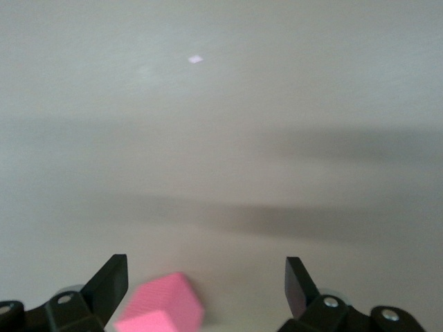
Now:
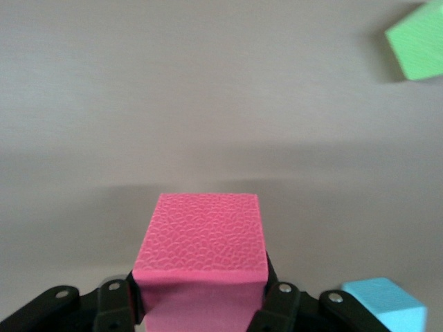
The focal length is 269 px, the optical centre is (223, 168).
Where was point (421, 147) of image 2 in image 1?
out of view
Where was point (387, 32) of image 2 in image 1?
out of view
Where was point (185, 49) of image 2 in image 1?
out of view
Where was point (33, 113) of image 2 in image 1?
[343, 115]
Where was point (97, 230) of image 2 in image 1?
[374, 232]
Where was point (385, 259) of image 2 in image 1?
out of view
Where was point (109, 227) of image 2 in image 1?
[386, 231]
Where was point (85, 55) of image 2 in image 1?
[407, 57]
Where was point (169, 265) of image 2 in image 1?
moved
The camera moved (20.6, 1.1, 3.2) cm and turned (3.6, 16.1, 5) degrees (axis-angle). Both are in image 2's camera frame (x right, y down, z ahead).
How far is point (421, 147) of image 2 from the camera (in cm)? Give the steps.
Match in image 1: out of view, so can't triangulate
Estimated depth ~ 31.7 cm
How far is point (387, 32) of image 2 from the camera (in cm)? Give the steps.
Match in image 1: out of view, so can't triangulate
Estimated depth ~ 28.3 cm
